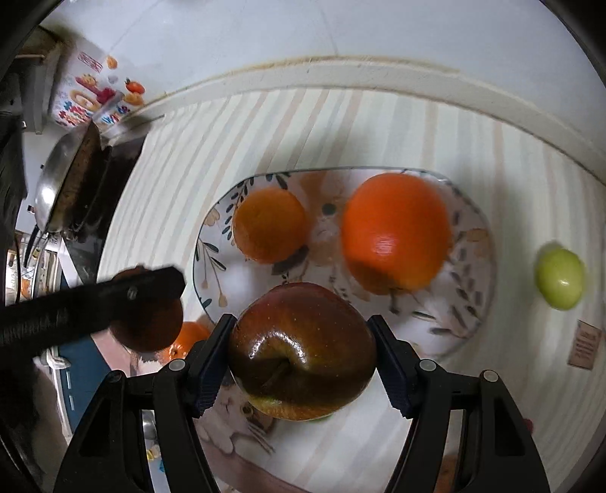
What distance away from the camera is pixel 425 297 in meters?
0.166

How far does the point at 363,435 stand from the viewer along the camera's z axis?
0.532 feet

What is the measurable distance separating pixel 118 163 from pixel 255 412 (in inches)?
25.00

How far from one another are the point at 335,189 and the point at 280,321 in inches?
6.14

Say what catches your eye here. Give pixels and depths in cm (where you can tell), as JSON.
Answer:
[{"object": "green fruit", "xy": [322, 418]}, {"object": "red apple", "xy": [303, 351], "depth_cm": 6.7}]

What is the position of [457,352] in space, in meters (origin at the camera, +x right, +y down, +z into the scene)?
(0.131, 0.080, 0.153)

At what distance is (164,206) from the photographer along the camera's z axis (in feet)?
1.022

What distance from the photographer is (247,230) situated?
17.7 cm

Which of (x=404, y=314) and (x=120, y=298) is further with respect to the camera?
(x=404, y=314)

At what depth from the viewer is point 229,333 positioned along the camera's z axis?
0.278ft

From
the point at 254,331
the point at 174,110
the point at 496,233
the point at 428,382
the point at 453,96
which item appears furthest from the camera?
the point at 174,110

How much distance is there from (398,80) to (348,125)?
90 millimetres

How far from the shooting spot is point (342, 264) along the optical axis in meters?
0.196

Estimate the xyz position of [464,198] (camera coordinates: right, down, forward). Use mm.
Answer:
(130, -47, 149)

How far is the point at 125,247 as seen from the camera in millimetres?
337

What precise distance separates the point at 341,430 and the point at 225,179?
1.010ft

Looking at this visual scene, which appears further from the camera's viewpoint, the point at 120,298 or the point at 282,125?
the point at 282,125

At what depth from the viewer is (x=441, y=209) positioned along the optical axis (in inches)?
4.75
